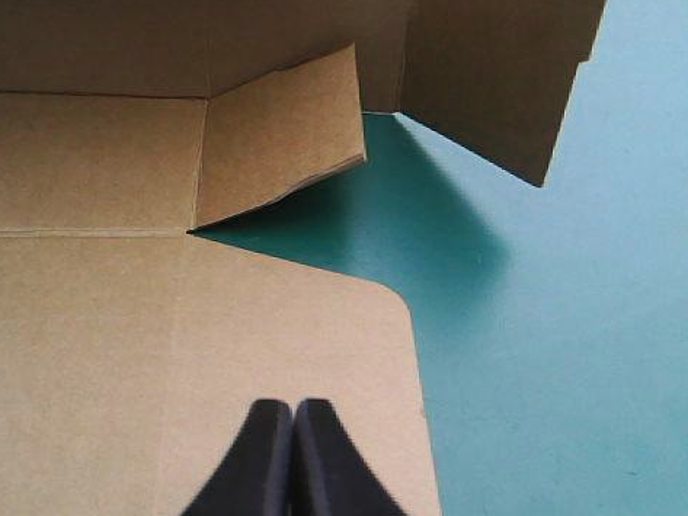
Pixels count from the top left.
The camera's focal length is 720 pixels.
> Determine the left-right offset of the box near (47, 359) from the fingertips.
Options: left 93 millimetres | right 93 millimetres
left 93 millimetres
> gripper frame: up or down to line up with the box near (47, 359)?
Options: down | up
down
